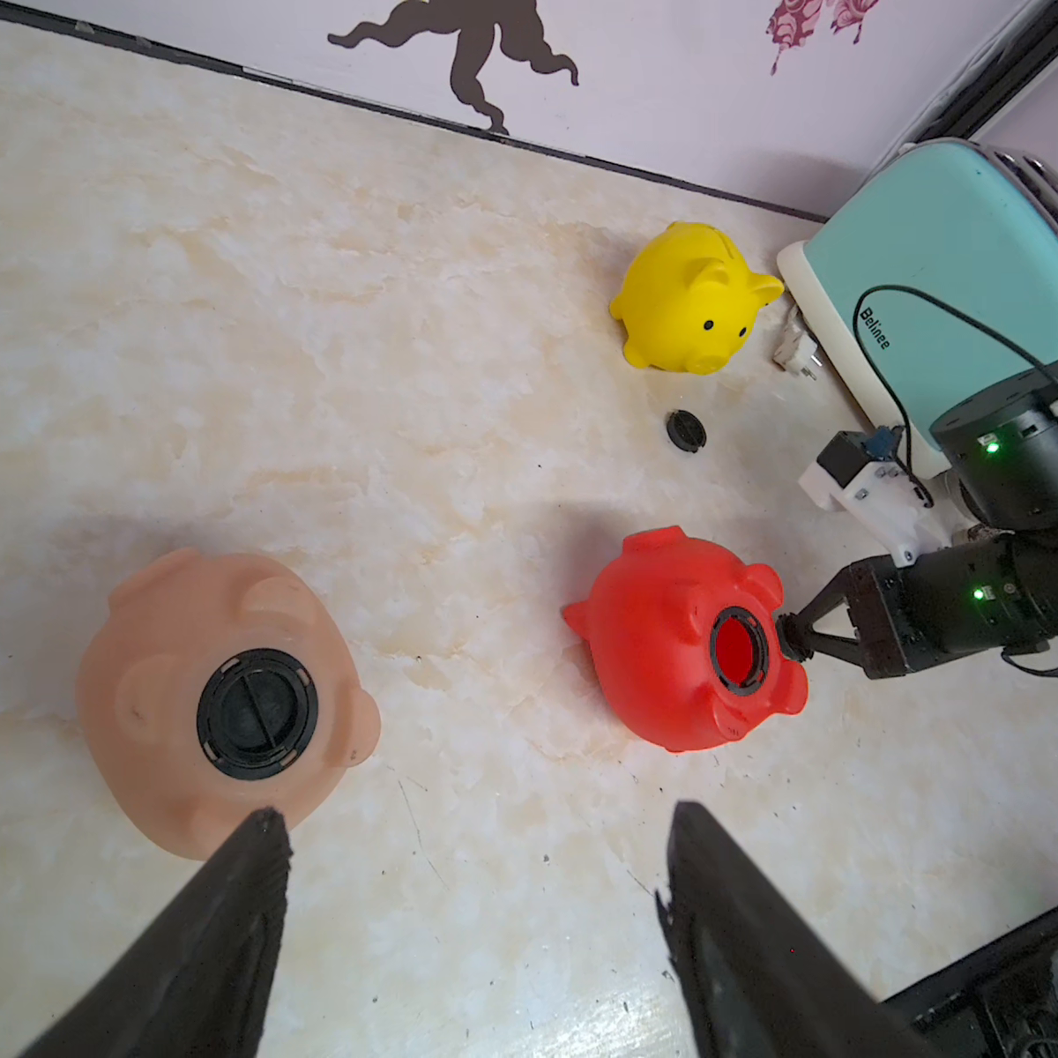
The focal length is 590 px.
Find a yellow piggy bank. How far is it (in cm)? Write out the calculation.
Pixel: (690, 299)
Opposite edges: (633, 261), (738, 350)
Size in pixels = √((738 - 633)² + (350 - 261)²) = 138 px
Physical size ≈ 11.1 cm
Depth = focal length × physical size / size in pixels = 590 × 11.1 / 138 = 47.5 cm
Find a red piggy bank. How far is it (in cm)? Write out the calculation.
Pixel: (673, 622)
Opposite edges: (598, 676), (782, 593)
Size in pixels = √((782 - 598)² + (676 - 593)²) = 202 px
Physical size ≈ 10.9 cm
Depth = focal length × physical size / size in pixels = 590 × 10.9 / 202 = 31.8 cm
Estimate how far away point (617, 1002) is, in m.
0.312
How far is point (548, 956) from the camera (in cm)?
31.0
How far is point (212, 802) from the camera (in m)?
0.205
